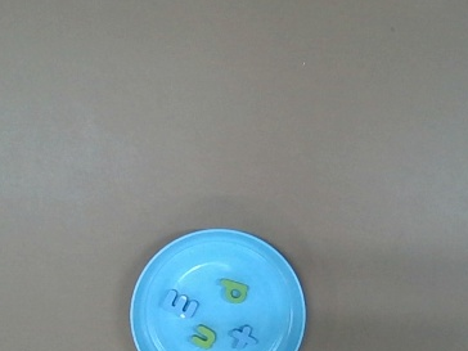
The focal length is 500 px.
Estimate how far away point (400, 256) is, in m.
0.596
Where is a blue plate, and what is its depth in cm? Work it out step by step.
Position in the image: (217, 307)
Opposite edges: (131, 315), (305, 315)
Apparent span = 305 − 131 = 174 px
Real span ≈ 19.9 cm
Depth = focal length × real span ÷ apparent span = 500 × 19.9 ÷ 174 = 57.2 cm
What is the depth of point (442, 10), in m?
0.571
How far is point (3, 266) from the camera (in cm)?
58.2
